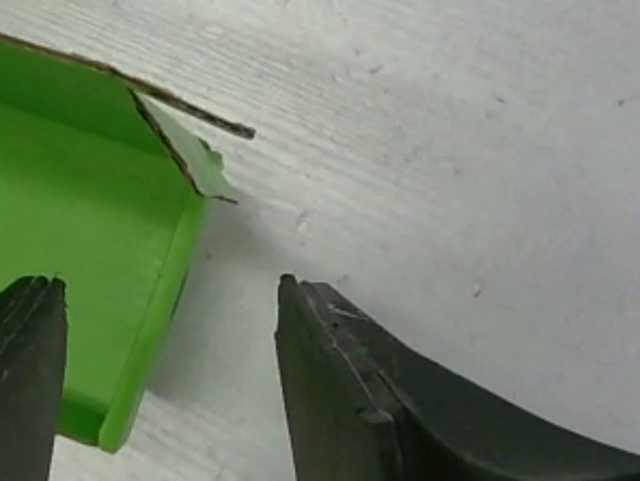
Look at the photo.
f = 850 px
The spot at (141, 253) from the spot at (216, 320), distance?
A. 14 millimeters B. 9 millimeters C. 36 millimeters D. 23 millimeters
C. 36 millimeters
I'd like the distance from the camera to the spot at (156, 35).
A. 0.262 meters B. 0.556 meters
A. 0.262 meters
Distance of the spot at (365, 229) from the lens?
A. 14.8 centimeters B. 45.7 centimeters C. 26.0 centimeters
C. 26.0 centimeters
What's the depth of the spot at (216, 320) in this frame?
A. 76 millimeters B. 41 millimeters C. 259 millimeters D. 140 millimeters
C. 259 millimeters
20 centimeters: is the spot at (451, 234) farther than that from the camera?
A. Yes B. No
A. Yes
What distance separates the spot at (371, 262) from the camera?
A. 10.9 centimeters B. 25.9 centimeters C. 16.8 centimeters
B. 25.9 centimeters
